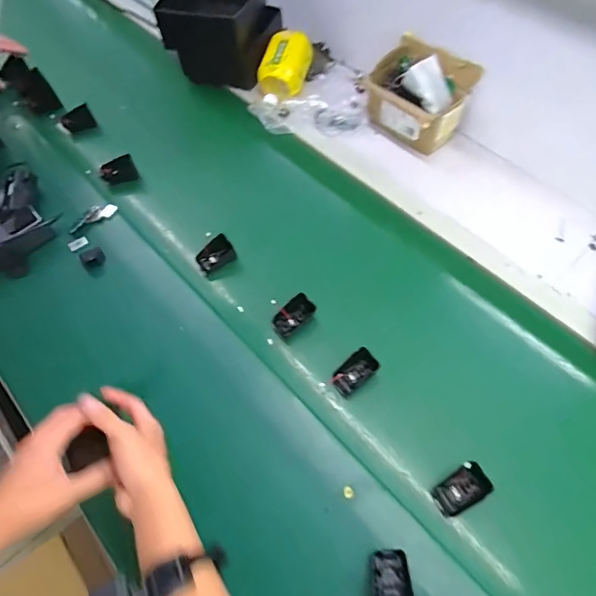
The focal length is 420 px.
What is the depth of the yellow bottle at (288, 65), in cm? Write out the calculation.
Opposite edges: (300, 31), (277, 99)
Actual size: about 17.1 cm
Size in the image = sqrt((300 - 277)^2 + (99 - 31)^2) = 72 px
Distance from the camera = focal length * actual size / size in the image = 420 * 17.1 / 72 = 99.8 cm
